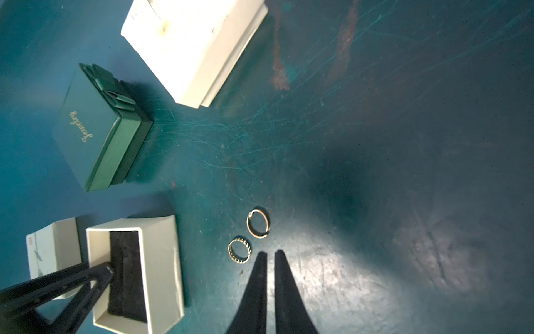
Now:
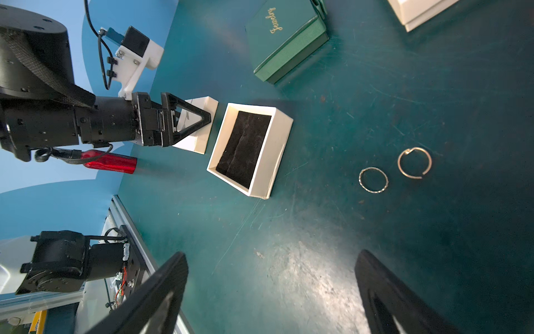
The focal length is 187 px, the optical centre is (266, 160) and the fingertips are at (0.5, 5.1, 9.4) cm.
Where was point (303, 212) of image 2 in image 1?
[205, 307]
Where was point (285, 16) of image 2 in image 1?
[90, 121]
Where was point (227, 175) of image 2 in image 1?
[123, 316]
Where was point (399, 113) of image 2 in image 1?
[232, 181]
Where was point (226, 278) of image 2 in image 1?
out of view
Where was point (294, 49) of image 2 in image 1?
[118, 152]
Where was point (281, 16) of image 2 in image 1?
[86, 121]
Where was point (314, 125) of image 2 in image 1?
[178, 215]
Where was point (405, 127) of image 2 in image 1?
[241, 192]
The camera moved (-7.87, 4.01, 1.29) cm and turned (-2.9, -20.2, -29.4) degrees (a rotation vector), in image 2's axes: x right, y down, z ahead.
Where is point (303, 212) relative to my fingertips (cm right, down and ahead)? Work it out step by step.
Same point in image 1: (205, 307)
Lens distortion: small
Corrected for the turn = (205, 307) rotated by (2.9, 20.2, 29.4) degrees = (218, 252)
Disparity in x = 218 - 303 = -85 px
Pixels from centre = 218 - 266 = -48 px
Depth = (focal length * move right - pixels from centre * move ahead) / disparity = (187 * (-7.87) - (-48) * 1.29) / (-85) = (-1471.69 - (-61.92)) / (-85) = -1409.77 / (-85) = 16.6 cm
Right of the camera ~ 3.3 cm
Down from the camera ~ 4.3 cm
From the fingertips = (right, down, depth) - fingertips = (3.3, 4.3, 16.6) - (0.5, 5.1, 9.4) = (2.8, -0.8, 7.2) cm
Is that point where the fingertips would close? no
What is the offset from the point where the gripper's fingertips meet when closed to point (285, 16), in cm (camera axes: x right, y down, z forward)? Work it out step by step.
Same point in image 1: (90, 121)
Lens distortion: small
Corrected for the turn = (90, 121) rotated by (2.9, 20.2, 29.4) degrees = (216, 67)
Disparity in x = 216 - 285 = -69 px
Pixels from centre = 216 - 266 = -50 px
Depth = (focal length * move right - pixels from centre * move ahead) / disparity = (187 * (-7.87) - (-50) * 1.29) / (-69) = (-1471.69 - (-64.5)) / (-69) = -1407.19 / (-69) = 20.4 cm
Right of the camera ~ 2.1 cm
Down from the camera ~ -14.7 cm
From the fingertips = (right, down, depth) - fingertips = (2.1, -14.7, 20.4) - (0.5, 5.1, 9.4) = (1.6, -19.8, 11.0) cm
Is that point where the fingertips would close? no
